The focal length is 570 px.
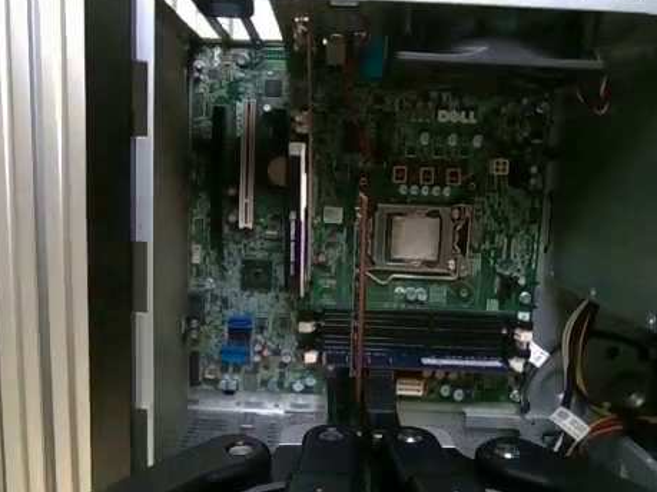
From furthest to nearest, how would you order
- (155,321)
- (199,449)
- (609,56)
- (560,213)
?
(560,213) → (609,56) → (155,321) → (199,449)

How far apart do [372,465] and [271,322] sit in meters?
0.279

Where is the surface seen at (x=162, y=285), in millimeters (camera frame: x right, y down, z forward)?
(-102, 24, 345)

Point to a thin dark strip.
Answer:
(361, 286)

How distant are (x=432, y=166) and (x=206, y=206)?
158 millimetres

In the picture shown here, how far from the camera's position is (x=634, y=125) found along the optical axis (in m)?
0.294

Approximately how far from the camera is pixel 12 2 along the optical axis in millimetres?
387

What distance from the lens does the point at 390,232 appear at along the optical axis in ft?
1.284

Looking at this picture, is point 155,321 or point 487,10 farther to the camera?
point 155,321

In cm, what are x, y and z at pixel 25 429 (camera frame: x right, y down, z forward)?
(-23.6, 14.3, 43.1)

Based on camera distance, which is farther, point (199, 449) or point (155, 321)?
point (155, 321)

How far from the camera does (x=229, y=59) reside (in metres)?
0.381

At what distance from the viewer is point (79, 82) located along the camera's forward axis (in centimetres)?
39.3

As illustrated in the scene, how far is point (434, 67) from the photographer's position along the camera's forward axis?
0.258m

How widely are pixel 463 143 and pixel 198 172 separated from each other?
0.183 metres

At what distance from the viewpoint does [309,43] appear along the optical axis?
0.315 meters

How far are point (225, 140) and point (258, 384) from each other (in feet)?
0.574

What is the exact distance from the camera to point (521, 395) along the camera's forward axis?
409 millimetres
